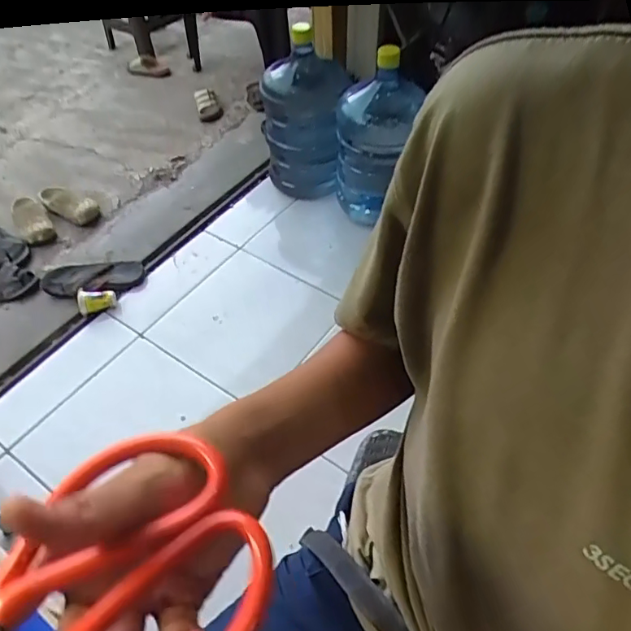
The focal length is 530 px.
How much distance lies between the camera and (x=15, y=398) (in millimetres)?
1290

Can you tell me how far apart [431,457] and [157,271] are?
1.453 meters

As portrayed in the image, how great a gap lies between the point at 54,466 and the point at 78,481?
3.626ft

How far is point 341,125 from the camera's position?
1496 mm

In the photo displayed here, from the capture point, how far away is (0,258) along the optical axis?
1669 millimetres

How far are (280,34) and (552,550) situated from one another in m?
1.846

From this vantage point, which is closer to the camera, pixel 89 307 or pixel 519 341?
pixel 519 341

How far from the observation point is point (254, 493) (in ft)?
0.922

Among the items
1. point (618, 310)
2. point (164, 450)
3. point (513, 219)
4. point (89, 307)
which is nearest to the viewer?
point (618, 310)

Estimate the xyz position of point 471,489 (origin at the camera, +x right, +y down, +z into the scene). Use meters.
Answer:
(0.074, 0.083, 0.255)

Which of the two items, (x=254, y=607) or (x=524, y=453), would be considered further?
(x=524, y=453)

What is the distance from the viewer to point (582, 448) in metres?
0.205

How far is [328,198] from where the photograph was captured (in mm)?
1750

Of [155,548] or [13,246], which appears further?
[13,246]

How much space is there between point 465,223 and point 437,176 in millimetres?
23

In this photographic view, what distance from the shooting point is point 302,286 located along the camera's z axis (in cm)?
164.2

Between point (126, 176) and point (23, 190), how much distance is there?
53.6 centimetres

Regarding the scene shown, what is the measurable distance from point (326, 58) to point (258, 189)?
48.3 centimetres

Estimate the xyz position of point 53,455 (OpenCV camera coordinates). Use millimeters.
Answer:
(-599, 320, 1222)

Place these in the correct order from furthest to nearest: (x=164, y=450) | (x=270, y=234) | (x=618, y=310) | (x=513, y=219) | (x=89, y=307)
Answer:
(x=270, y=234), (x=89, y=307), (x=164, y=450), (x=513, y=219), (x=618, y=310)

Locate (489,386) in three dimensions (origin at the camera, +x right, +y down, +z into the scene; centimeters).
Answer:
(7.4, 3.0, 22.6)

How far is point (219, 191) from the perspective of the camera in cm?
195.9

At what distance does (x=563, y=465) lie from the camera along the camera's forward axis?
0.213 m
